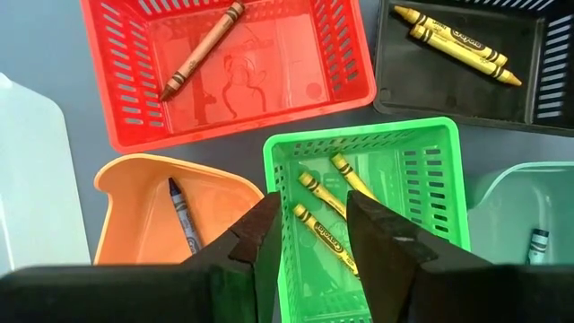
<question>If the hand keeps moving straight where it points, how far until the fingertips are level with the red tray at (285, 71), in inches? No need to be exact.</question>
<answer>5 inches</answer>
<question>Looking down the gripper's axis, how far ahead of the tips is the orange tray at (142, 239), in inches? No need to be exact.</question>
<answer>3 inches</answer>
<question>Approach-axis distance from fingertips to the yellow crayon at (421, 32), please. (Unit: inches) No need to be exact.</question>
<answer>5 inches</answer>
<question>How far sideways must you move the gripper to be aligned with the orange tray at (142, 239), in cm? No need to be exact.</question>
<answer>left by 11 centimeters</answer>
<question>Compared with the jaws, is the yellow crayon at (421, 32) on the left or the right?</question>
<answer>right</answer>
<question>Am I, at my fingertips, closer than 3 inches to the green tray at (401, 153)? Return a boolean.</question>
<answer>false</answer>
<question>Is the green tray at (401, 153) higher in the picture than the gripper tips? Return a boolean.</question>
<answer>true</answer>
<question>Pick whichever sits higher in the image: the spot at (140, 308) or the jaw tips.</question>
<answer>the jaw tips</answer>
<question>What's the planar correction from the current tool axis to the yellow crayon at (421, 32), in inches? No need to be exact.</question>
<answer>right by 4 inches / up by 3 inches</answer>
